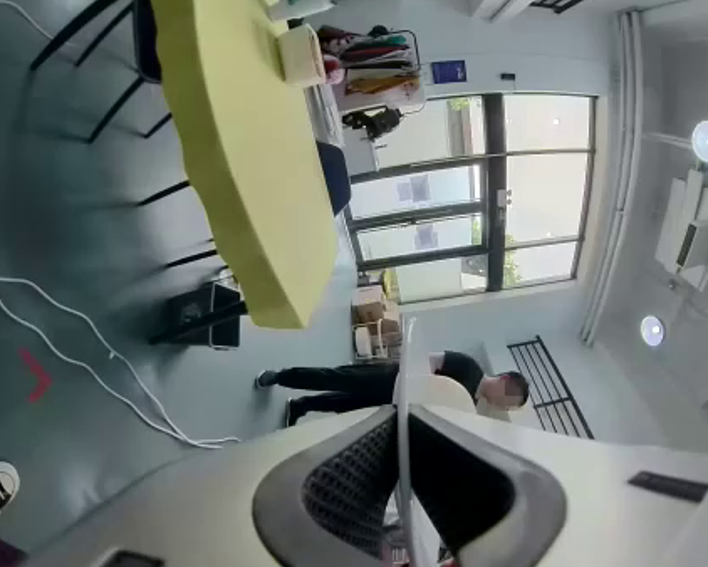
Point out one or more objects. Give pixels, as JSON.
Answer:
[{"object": "plate", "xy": [401, 410]}]

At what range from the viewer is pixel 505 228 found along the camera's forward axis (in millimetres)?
3859

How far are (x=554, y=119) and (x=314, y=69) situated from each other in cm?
422.4

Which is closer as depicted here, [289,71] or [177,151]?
[289,71]

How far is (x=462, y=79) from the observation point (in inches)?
102.18

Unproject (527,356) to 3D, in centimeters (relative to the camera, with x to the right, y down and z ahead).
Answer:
(353.3, 154.2, 438.2)

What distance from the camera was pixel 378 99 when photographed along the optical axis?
2730 millimetres

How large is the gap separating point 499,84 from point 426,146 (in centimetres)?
136.1

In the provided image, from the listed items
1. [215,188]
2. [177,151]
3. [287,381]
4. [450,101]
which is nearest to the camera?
[215,188]

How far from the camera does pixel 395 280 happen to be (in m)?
4.73

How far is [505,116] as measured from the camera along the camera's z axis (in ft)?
9.70

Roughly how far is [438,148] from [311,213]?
333.6 centimetres

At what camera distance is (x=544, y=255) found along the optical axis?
402.0cm

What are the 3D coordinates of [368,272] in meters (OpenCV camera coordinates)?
(0.257, -0.201, 4.656)

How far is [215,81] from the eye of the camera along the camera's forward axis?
44.6cm

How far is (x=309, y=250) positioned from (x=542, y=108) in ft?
14.23

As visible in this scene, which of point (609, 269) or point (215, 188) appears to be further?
point (609, 269)

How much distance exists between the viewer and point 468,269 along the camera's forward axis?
4.42 metres
